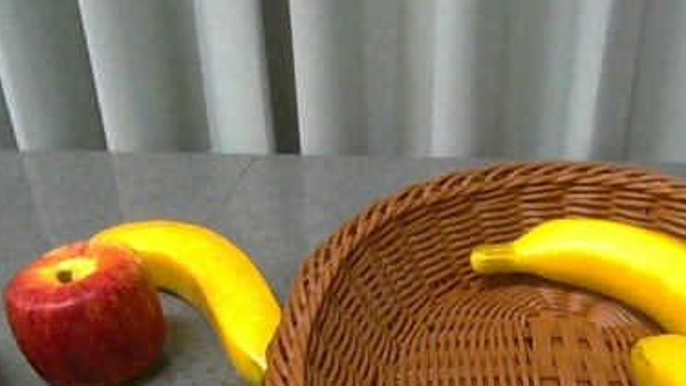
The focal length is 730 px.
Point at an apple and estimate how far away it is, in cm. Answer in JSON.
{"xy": [83, 310], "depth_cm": 32.2}
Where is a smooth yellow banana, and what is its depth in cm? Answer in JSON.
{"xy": [632, 264], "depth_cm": 36.5}
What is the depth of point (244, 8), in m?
0.576
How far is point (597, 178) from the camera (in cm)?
40.3
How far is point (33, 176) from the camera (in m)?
0.588
